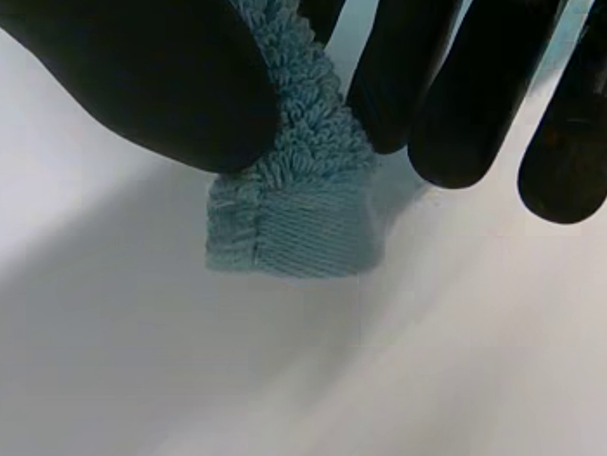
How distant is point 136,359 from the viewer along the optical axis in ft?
0.832

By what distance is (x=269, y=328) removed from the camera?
0.273 meters

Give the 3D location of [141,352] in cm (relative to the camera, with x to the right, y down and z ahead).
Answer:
(-5.8, 4.5, 25.5)

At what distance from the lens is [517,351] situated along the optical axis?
0.315m

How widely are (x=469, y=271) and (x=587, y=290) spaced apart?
75mm

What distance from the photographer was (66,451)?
242 millimetres

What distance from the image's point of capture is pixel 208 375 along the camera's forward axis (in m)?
0.262

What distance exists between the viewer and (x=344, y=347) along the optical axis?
28.3 centimetres

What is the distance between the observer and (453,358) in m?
0.301

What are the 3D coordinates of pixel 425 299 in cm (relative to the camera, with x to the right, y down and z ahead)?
(5.4, 3.1, 30.0)

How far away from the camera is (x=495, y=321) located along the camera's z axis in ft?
1.026

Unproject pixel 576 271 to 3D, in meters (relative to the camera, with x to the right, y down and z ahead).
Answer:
(0.139, 0.022, 0.339)

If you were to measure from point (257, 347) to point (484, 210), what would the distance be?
0.414 feet

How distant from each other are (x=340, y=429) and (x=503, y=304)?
0.322 feet

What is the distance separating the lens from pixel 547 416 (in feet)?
1.039
